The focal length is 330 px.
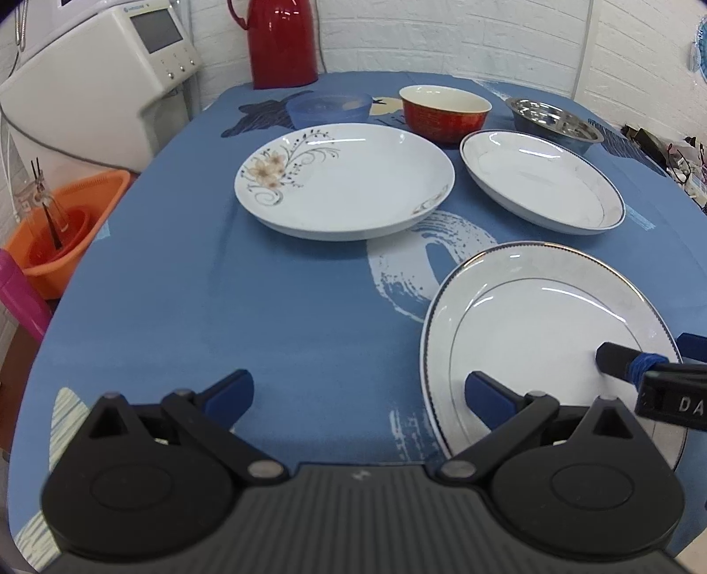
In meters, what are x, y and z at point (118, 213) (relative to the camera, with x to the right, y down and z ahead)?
(-0.273, -0.089, 0.282)

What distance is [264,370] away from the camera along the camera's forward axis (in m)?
0.175

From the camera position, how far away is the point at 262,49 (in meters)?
0.485

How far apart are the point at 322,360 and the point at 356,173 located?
0.190m

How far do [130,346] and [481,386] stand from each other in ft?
0.702

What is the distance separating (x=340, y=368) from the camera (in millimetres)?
177

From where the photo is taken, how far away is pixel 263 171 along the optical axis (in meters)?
0.279

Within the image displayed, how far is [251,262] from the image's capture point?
0.748 feet

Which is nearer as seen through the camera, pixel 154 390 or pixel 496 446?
pixel 496 446

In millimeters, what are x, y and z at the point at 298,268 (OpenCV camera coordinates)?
(-45, -17, 224)

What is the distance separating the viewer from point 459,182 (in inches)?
11.72

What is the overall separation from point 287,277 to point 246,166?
122mm

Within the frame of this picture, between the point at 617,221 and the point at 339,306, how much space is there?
0.841 feet

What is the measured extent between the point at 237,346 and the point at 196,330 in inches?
1.29

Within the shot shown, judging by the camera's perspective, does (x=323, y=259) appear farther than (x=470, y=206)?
No

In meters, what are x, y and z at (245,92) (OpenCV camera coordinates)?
(-0.245, -0.412, 0.550)

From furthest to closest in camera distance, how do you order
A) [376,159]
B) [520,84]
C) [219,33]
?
1. [520,84]
2. [219,33]
3. [376,159]

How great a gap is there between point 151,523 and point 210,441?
30 millimetres

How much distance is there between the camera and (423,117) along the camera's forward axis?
1.033 ft

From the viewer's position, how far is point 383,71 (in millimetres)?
632

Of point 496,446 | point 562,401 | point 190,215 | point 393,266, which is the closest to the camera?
point 496,446

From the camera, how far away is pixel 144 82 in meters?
0.387

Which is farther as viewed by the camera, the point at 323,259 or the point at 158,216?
the point at 158,216
